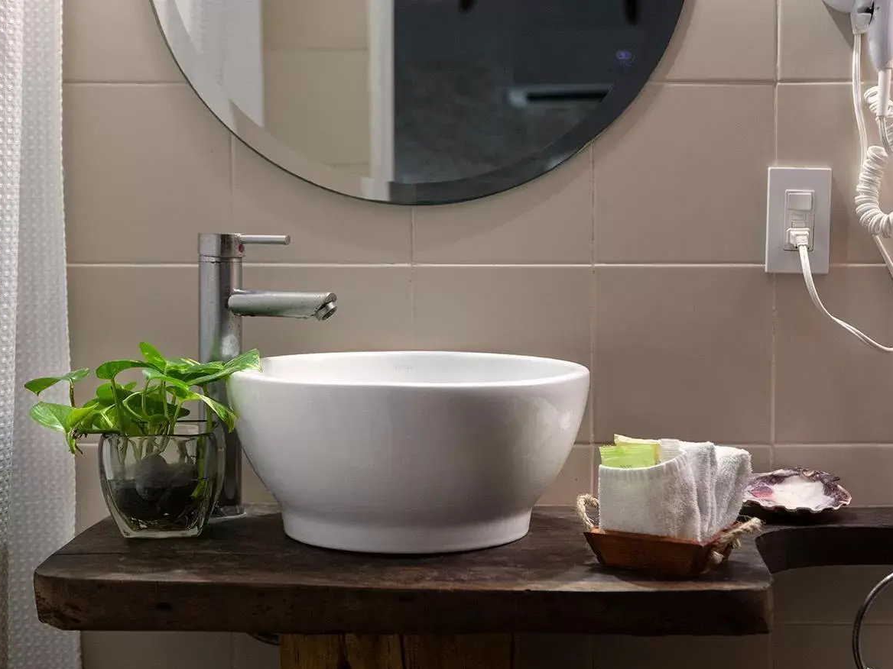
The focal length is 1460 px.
the glass vase @ (162, 482) width: 0.4 feet
the wooden soap tray @ (662, 547) real-world length: 0.5 feet
length of the folded white towel @ (677, 491): 0.5 feet
the power cord @ (871, 194)-the folded white towel @ (677, 491) closer to camera: the folded white towel
